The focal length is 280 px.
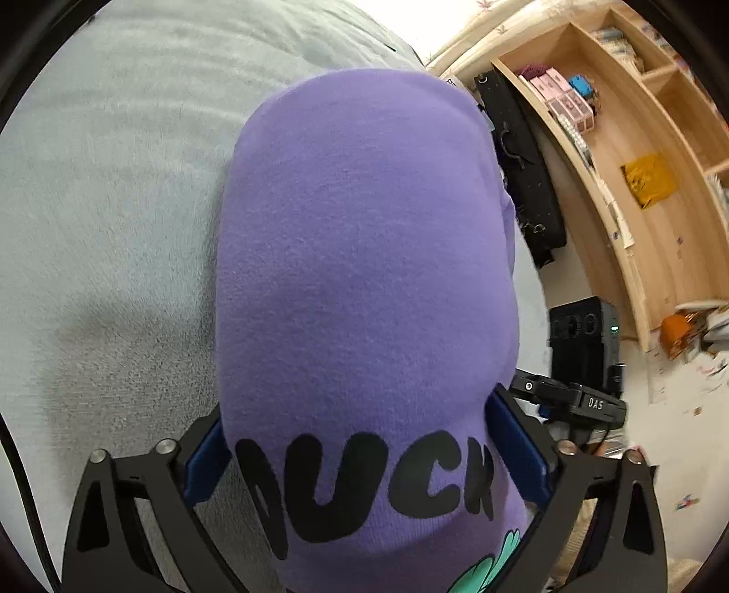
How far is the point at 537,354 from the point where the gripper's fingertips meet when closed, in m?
0.468

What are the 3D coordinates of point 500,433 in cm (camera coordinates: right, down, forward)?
(5.1, 4.5, 8.7)

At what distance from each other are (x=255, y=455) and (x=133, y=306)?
0.104 meters

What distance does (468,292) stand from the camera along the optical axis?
86 mm

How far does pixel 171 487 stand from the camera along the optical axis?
0.162 feet

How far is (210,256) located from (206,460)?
0.115 meters

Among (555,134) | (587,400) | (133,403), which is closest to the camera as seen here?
(133,403)

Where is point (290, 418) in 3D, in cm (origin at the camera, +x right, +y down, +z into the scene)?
(-2.0, 3.0, 7.3)

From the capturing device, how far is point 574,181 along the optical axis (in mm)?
752

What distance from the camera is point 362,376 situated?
7.3 centimetres

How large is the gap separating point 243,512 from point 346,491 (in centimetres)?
9.3

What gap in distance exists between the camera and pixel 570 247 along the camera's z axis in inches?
34.49

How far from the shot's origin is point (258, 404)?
76 millimetres

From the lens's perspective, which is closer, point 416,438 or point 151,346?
point 416,438

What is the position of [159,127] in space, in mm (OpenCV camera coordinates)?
(-133, -120, 116)

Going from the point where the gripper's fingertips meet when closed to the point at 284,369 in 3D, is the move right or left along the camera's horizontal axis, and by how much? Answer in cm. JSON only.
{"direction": "left", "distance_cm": 2.2}

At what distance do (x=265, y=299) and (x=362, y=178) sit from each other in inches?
1.94

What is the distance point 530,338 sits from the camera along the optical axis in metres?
0.447

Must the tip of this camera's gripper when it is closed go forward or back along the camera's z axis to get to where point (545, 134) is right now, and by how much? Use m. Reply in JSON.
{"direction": "forward", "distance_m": 0.618}

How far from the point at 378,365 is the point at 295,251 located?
0.041 m

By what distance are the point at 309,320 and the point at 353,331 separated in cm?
1.3

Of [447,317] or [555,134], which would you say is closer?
[447,317]

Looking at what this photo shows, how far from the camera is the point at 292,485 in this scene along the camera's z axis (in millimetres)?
69

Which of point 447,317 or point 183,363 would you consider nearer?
point 447,317

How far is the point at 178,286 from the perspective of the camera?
12.9 cm

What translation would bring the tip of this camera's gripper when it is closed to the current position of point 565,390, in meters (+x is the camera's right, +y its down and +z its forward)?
(0.122, 0.014, 0.000)

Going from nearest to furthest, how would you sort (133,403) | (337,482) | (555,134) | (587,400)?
(337,482) < (133,403) < (587,400) < (555,134)
